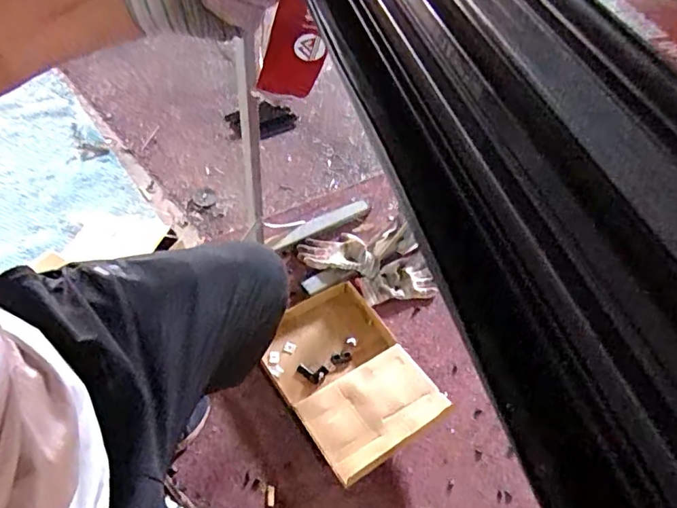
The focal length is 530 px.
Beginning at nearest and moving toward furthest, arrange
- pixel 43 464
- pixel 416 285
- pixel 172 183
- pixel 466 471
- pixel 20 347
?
1. pixel 43 464
2. pixel 20 347
3. pixel 466 471
4. pixel 416 285
5. pixel 172 183

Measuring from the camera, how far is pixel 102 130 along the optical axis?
1.550 m

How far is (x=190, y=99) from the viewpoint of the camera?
1653mm

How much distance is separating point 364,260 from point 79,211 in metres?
0.716

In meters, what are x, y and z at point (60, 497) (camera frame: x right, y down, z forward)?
(-0.181, 0.159, 0.348)

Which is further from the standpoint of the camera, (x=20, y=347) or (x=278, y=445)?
(x=278, y=445)

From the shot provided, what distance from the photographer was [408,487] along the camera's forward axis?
0.962 m

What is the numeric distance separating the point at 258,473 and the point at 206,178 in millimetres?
791

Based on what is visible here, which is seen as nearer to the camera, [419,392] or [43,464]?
[43,464]

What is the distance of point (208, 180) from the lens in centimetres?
143.0

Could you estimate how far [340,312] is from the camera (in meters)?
1.172

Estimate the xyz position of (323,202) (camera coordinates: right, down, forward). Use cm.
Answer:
(-3.9, -13.8, 143.2)

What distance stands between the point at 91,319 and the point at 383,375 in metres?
0.664

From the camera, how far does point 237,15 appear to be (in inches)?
15.40

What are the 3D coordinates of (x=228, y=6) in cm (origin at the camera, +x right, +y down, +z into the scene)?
(-8.0, -17.9, 38.7)

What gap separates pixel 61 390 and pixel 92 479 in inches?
2.92

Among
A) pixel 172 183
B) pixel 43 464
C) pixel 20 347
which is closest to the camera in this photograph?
pixel 43 464

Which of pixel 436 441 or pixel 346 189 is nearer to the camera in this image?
pixel 436 441

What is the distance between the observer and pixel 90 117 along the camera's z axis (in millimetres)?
1585

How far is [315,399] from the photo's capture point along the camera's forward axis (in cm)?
102.9

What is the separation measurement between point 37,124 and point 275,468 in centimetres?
123.1

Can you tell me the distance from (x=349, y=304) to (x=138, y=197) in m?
0.632

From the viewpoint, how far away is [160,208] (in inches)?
53.34
